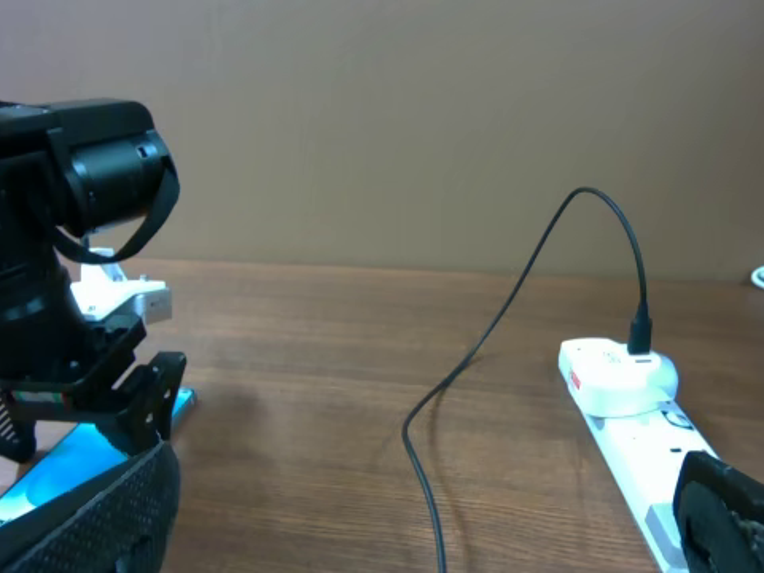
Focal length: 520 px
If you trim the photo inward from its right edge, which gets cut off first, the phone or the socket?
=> The socket.
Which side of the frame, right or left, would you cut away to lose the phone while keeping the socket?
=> Left.
